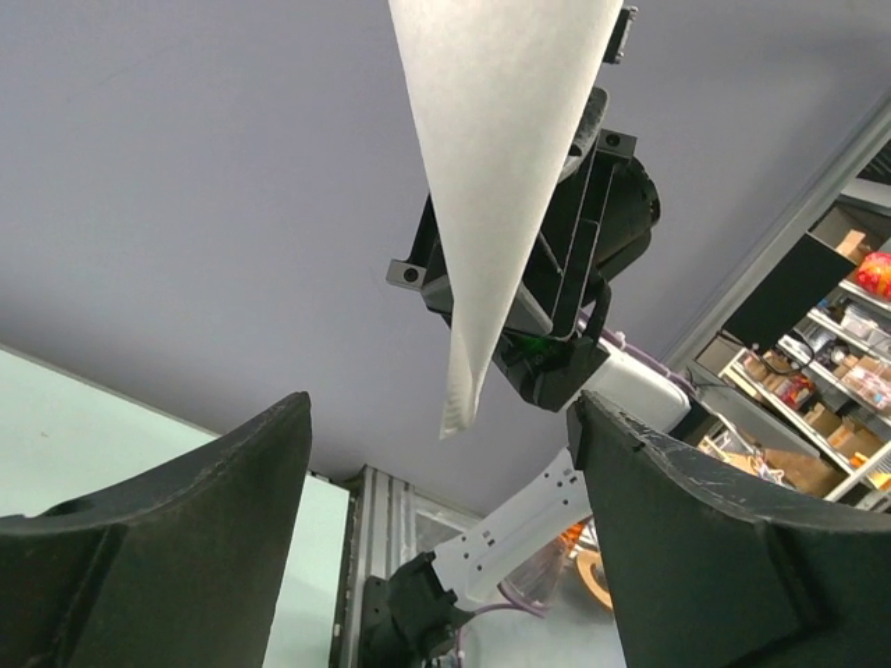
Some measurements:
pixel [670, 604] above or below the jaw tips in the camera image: below
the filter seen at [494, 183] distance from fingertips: 73 millimeters
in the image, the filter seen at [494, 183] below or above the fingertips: above
